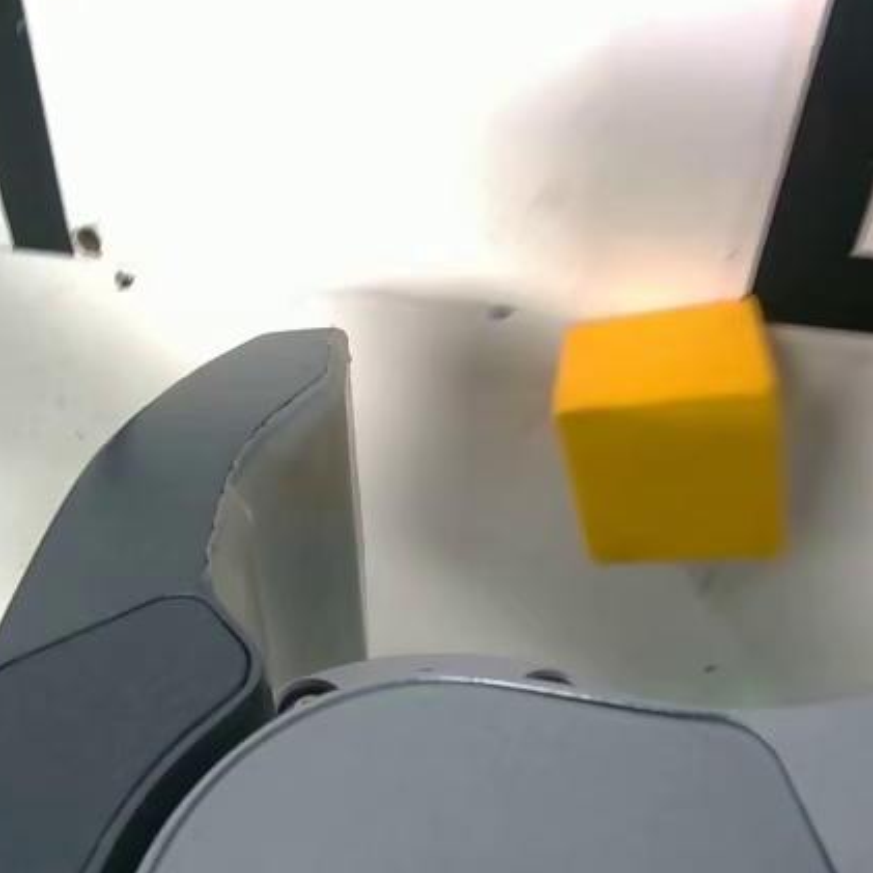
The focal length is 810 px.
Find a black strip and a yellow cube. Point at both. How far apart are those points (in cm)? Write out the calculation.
Black strip: pixel (5, 69), depth ≈ 19.9 cm
Yellow cube: pixel (664, 401), depth ≈ 14.9 cm
Difference across the image ≈ 16.5 cm
Depth difference = 19.9 − 14.9 = 5.0 cm
Total distance = √(difference across the image² + depth difference²) = √(16.5² + 5.0²) = 17.2 cm
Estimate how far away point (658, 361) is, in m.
0.161
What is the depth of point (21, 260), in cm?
22.8
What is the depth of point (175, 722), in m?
0.064
